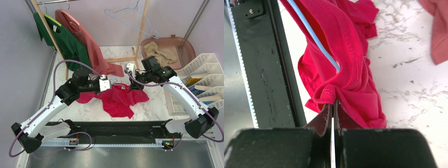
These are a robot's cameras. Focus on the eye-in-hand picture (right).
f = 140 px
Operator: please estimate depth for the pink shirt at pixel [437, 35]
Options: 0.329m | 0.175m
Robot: 0.329m
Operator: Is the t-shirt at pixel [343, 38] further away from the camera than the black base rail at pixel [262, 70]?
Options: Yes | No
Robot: No
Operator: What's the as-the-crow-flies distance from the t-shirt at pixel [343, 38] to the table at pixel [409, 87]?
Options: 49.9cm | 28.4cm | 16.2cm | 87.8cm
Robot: 28.4cm
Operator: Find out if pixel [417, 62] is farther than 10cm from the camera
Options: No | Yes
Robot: Yes
